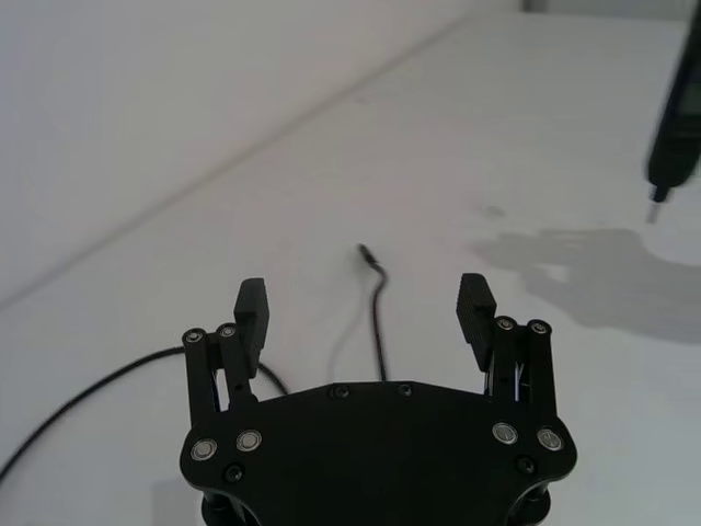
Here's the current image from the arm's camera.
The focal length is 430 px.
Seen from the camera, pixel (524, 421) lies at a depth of 0.11 metres.
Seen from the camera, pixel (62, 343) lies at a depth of 0.39 metres.
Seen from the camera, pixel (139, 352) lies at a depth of 0.38 metres.
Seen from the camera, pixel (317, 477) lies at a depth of 0.10 metres.
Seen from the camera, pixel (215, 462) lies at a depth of 0.10 metres.
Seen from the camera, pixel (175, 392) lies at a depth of 0.36 metres.
